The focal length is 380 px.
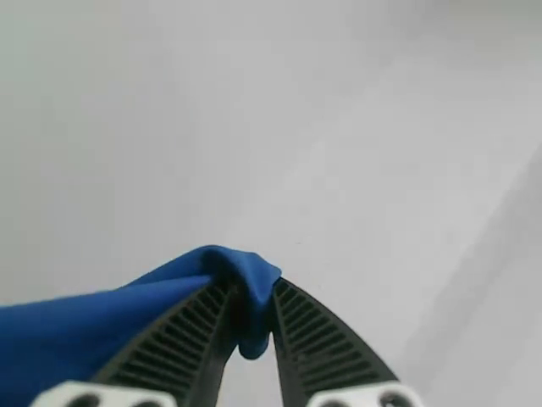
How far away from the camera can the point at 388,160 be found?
0.459 metres

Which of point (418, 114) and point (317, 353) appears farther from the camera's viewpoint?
point (418, 114)

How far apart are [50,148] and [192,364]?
44.4cm

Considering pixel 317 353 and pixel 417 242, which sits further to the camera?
pixel 417 242

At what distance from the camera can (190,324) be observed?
9.7 cm

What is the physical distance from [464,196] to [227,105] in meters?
0.301

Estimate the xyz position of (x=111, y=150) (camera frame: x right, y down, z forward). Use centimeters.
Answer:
(-19.7, -6.3, 44.9)

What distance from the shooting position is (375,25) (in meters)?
0.489

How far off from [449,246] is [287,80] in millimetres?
274

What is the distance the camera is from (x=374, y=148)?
1.516ft

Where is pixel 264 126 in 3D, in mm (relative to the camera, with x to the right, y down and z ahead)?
(-18, -94, 464)

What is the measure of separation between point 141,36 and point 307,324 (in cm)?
47.0

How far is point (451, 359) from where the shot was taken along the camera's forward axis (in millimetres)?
411

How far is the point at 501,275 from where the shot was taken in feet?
1.405

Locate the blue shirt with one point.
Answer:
(102, 326)

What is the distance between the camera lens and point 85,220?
17.09 inches

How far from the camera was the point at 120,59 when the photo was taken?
0.464 metres

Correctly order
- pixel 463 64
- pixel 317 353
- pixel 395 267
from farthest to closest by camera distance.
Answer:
pixel 463 64
pixel 395 267
pixel 317 353
